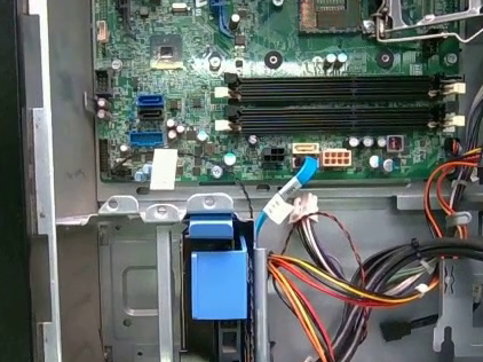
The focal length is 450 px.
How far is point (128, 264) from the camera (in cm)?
32.8
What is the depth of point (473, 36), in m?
0.28
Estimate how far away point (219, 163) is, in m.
0.31
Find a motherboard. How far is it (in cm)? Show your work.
Pixel: (238, 60)
Opposite edges: (95, 67), (458, 67)
Size in pixels = 458 - 95 = 363 px
Real size ≈ 24.4 cm
Distance = focal length · real size / size in pixels = 450 · 24.4 / 363 = 30.2 cm
